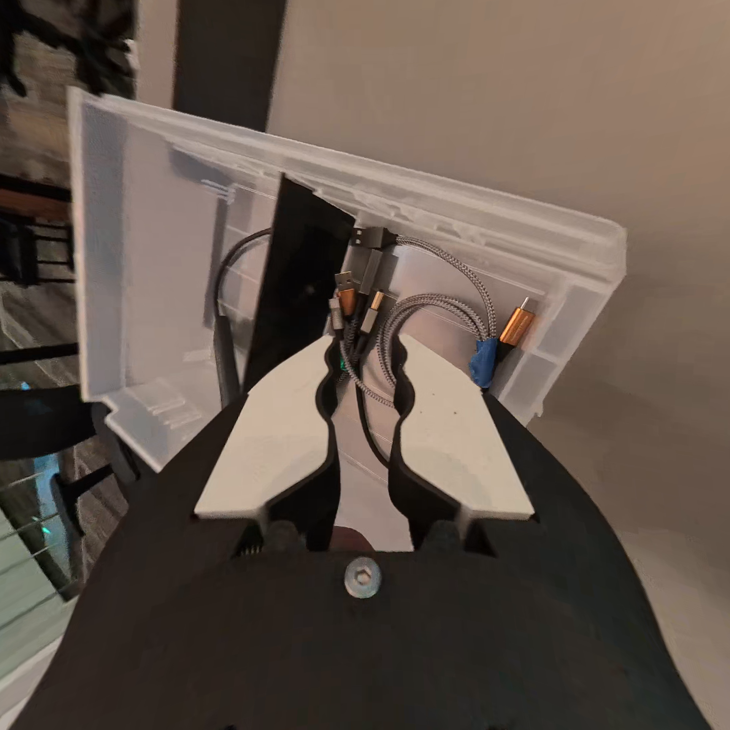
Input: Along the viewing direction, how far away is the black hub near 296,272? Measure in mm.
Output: 185 millimeters
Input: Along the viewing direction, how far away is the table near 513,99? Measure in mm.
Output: 161 millimeters
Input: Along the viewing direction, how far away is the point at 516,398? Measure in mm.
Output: 144 millimeters
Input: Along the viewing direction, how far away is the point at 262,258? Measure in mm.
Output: 263 millimeters
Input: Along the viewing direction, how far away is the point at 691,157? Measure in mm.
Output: 135 millimeters
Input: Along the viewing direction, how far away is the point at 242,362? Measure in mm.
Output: 301 millimeters
